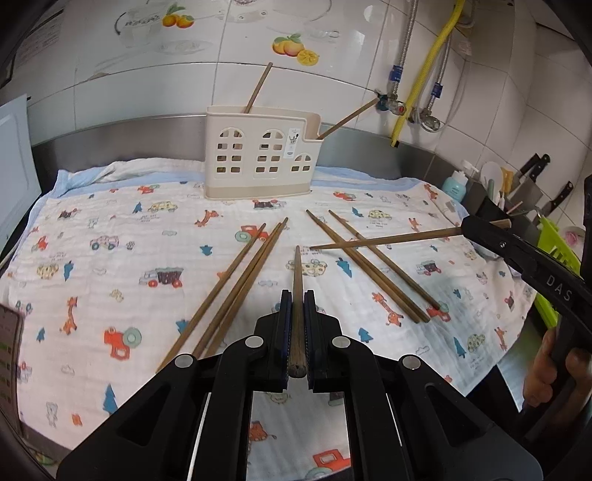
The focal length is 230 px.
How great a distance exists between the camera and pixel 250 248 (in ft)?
0.934

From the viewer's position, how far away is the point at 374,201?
0.457 metres

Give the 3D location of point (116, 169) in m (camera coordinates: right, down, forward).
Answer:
(-0.358, -0.137, 0.326)

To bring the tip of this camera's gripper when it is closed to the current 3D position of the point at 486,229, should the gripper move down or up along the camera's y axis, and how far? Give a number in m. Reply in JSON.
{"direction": "up", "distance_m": 0.042}

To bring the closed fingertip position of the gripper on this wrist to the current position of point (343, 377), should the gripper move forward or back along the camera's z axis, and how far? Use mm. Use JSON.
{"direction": "back", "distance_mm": 64}

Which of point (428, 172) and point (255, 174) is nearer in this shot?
point (255, 174)

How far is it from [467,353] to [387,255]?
0.193 meters

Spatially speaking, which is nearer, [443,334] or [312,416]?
[312,416]

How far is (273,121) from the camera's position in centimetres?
29.3

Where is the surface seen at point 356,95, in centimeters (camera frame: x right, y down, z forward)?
(13.2, -33.1, 43.8)

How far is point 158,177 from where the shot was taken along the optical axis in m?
0.361

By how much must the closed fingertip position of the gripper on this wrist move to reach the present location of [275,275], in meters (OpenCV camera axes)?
(-0.027, 0.007, 0.130)

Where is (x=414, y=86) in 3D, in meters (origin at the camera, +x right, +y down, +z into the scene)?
(0.293, -0.390, 0.427)

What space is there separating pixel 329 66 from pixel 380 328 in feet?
1.604

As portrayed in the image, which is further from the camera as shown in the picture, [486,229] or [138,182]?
[138,182]

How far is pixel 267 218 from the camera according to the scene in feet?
1.111

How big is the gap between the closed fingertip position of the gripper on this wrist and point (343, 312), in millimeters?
127

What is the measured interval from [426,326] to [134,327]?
327 mm

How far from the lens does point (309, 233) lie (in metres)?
0.330

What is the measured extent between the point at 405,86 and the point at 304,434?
681mm

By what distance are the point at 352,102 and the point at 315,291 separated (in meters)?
0.437

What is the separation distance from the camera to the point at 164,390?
0.173 feet

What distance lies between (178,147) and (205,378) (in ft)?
1.436

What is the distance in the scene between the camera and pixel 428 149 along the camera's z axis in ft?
1.957

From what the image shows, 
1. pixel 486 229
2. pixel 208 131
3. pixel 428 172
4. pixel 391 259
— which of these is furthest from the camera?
pixel 428 172

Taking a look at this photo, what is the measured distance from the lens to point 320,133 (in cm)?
45.4

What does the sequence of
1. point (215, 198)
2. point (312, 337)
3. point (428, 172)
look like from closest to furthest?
point (312, 337), point (215, 198), point (428, 172)
